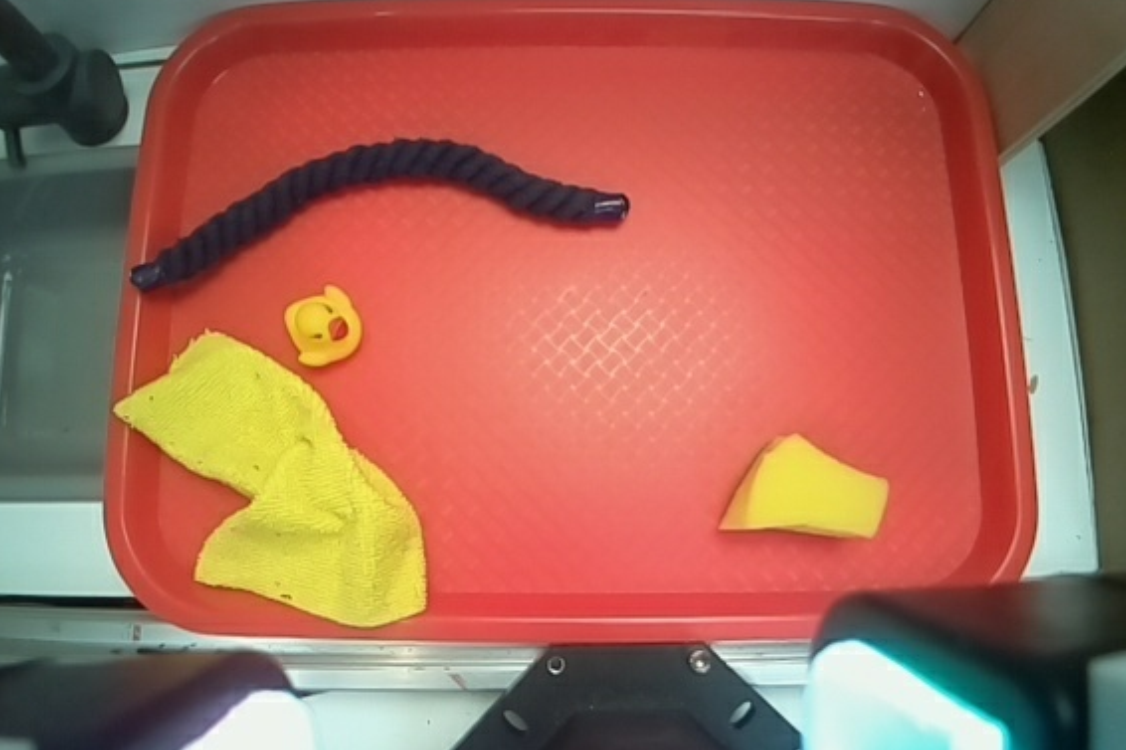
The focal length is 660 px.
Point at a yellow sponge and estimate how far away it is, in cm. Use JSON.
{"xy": [804, 488], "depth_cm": 28.6}
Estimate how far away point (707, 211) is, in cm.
32.1
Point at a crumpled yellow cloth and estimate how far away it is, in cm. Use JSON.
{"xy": [285, 486], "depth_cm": 27.1}
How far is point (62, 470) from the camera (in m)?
0.307
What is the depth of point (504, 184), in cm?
31.3
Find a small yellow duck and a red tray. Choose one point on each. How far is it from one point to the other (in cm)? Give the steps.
Small yellow duck: at (327, 327), depth ≈ 29.8 cm
Red tray: at (760, 58), depth ≈ 33.3 cm
Offset across the image ≈ 25.6 cm
Depth offset = 33.3 − 29.8 = 3.5 cm
Distance = √(offset across the image² + depth offset²) = √(25.6² + 3.5²) = 25.8 cm
